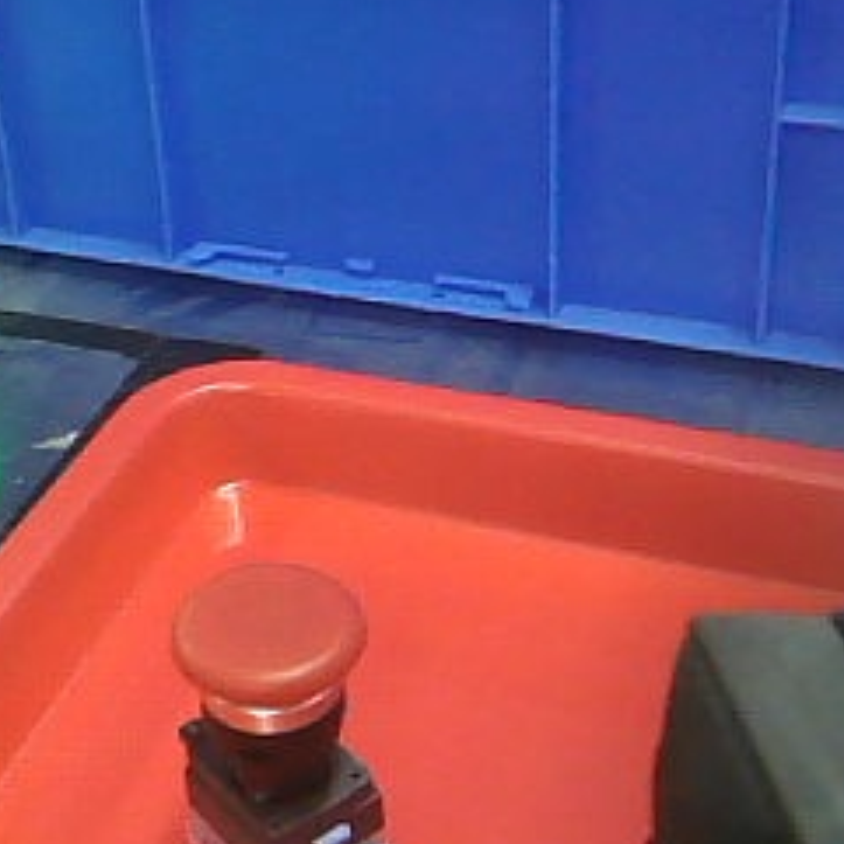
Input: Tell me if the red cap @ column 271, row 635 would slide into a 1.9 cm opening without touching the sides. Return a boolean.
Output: false
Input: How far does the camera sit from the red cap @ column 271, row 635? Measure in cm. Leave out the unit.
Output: 33
